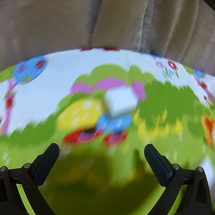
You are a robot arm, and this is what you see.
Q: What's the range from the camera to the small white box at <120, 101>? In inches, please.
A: Estimated at 5.5 in.
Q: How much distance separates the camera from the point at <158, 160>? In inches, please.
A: Approximately 3.0 in.
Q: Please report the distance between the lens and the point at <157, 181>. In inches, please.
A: That's 3.8 in.
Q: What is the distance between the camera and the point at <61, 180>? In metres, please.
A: Approximately 0.092 m.
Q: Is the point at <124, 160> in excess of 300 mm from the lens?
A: No
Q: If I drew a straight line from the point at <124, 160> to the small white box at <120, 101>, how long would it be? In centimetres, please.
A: Roughly 8.0 cm in a straight line.
